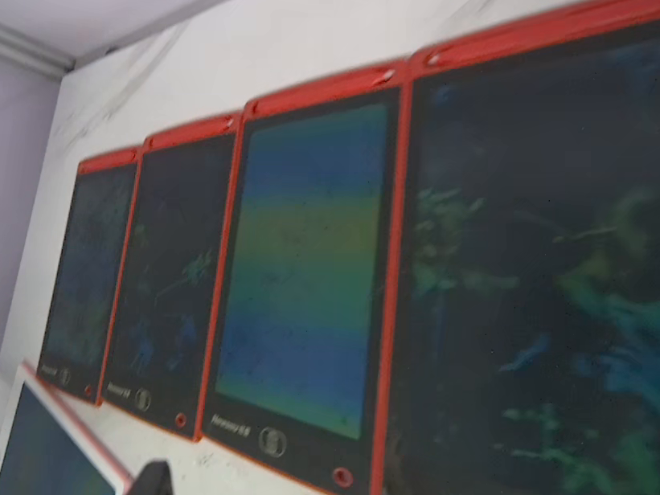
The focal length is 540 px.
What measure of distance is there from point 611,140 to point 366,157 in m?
0.126

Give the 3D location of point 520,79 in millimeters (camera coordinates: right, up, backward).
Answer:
(91, 77, -266)

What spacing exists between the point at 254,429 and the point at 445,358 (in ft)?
0.442

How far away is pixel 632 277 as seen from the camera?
0.226 m

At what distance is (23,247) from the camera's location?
0.698m

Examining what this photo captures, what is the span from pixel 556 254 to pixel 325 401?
14.1 centimetres

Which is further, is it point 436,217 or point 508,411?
point 436,217

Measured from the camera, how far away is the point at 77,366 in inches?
19.89

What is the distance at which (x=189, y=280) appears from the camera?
411 millimetres

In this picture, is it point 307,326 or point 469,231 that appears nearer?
point 469,231

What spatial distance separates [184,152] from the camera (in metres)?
0.447

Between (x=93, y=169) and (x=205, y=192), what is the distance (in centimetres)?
22.0

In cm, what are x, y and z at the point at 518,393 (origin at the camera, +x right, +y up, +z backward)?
(7.8, -5.5, -24.6)

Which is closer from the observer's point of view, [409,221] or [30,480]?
[409,221]

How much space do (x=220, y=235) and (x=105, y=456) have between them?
0.666 feet

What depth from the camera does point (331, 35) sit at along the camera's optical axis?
0.360 metres

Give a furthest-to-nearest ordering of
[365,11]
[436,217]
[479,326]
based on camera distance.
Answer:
[365,11] > [436,217] > [479,326]

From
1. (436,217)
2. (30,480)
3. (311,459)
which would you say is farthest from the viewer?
(30,480)

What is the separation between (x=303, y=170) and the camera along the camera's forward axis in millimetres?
352

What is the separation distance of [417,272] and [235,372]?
0.475ft

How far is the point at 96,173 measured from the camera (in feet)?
1.819

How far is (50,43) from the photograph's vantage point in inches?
26.17

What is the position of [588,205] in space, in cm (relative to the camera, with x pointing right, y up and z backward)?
(10.6, 1.8, -23.9)
